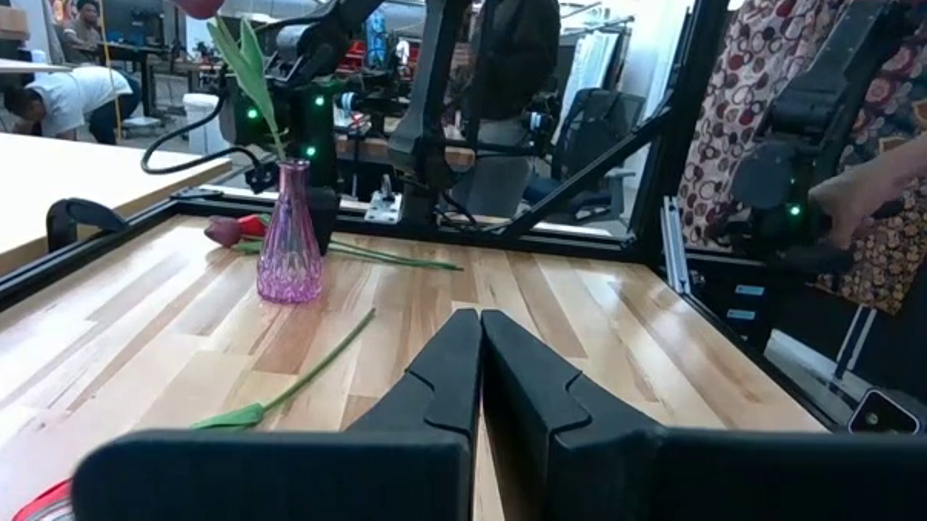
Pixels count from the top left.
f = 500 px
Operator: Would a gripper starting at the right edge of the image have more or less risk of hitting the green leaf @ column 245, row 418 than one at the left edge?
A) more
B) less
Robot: B)
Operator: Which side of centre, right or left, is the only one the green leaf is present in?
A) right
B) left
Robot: B)
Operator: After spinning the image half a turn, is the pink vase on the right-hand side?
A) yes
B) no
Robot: A)
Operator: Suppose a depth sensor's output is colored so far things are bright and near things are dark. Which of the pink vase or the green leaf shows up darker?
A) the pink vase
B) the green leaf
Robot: B)
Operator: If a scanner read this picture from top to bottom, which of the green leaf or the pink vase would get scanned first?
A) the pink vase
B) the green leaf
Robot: A)
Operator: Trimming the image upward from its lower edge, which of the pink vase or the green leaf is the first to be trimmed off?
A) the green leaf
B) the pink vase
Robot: A)
